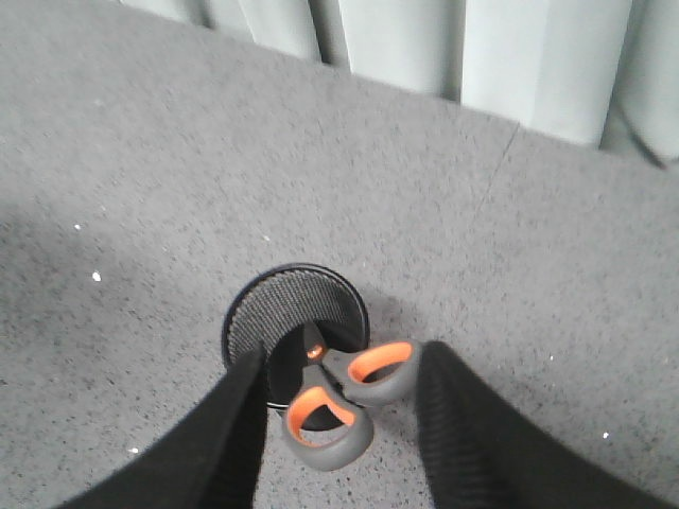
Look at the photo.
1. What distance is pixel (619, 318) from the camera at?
Roughly 15in.
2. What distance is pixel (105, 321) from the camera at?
Roughly 17in.
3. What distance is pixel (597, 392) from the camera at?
Roughly 14in.
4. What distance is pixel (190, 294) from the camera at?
Roughly 17in.
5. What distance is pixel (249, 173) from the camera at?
Roughly 19in.
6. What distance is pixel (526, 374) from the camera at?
Roughly 15in.
